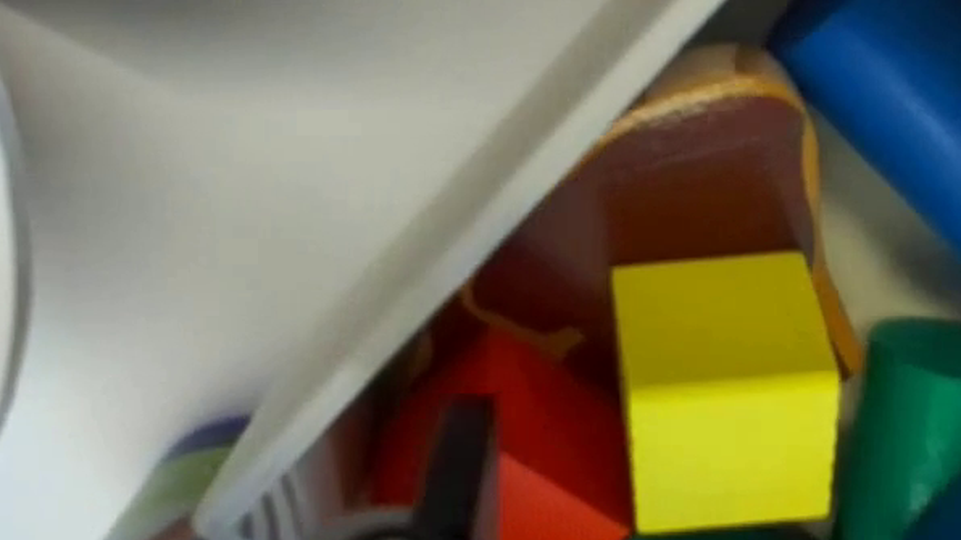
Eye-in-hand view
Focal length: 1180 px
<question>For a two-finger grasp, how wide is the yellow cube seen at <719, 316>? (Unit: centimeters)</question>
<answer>3.0 cm</answer>
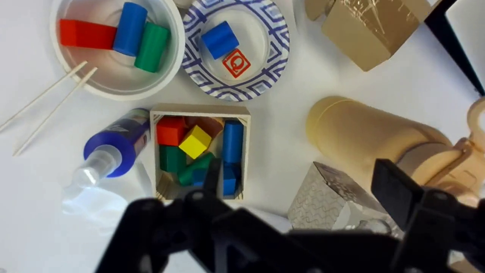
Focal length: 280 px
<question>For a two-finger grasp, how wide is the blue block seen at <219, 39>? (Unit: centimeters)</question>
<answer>4.0 cm</answer>
